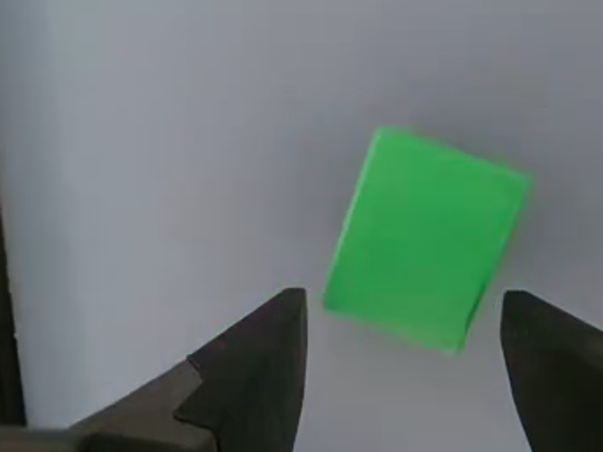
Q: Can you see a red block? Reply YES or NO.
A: NO.
Q: What is the depth value of the point at (390, 402), in millimeters? Just the number.
A: 127
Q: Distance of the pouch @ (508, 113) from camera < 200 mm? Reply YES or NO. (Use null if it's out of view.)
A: null
Q: How far are the point at (582, 30) and the green block @ (423, 239) from each other, in millimeters? Just the number. (Use null if it's out of view.)
A: 52
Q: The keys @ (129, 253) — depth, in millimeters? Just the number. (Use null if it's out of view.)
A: null
